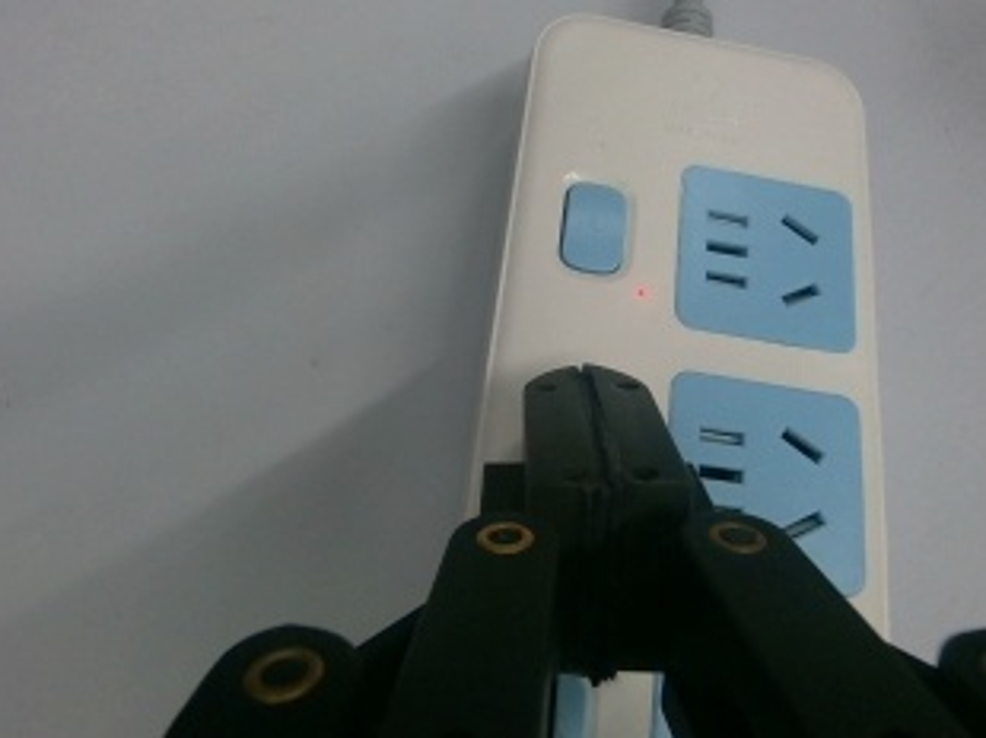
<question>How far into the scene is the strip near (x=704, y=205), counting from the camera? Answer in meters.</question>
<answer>0.128 m</answer>
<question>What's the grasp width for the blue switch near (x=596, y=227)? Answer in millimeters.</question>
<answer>12 mm</answer>
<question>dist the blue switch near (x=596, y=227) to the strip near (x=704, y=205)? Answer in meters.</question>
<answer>0.022 m</answer>
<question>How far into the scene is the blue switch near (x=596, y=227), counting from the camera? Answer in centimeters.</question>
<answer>12.4 cm</answer>
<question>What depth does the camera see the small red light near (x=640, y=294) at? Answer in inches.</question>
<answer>4.8 in</answer>
